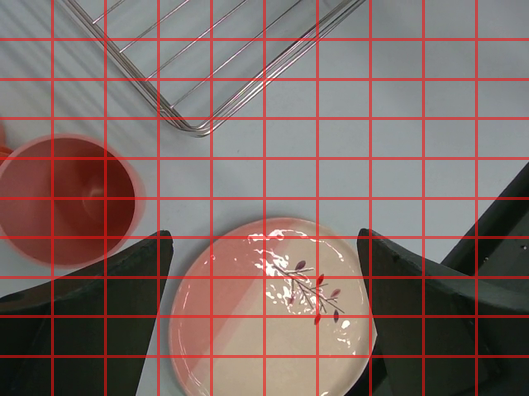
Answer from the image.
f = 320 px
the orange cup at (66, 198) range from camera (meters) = 0.254
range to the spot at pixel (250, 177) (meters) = 0.312
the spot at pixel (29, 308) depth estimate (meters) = 0.065
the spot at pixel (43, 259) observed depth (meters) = 0.184
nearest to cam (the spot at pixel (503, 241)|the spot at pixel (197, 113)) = spot at pixel (197, 113)
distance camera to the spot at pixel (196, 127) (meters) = 0.298
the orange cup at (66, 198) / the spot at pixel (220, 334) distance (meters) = 0.178
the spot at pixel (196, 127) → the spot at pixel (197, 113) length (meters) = 0.013
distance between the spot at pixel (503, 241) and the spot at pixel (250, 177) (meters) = 0.316
